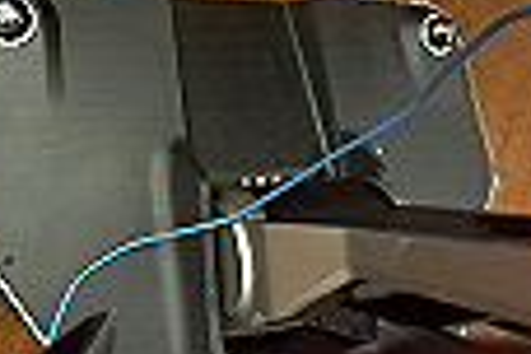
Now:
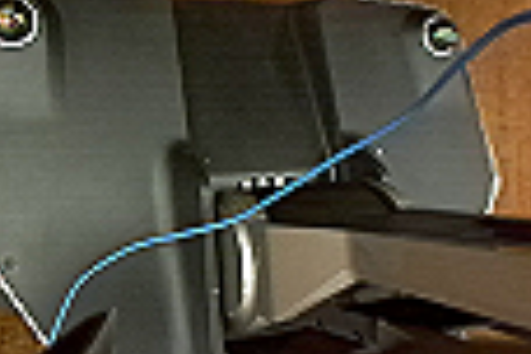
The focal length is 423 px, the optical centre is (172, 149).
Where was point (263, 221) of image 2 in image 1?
on the gripper
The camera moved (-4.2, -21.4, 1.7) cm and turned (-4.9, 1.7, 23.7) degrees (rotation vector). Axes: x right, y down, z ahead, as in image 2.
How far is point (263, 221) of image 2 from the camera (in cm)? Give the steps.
In image 1: it moves with the camera, so can't triangulate
Depth by eye ~ 33.7 cm
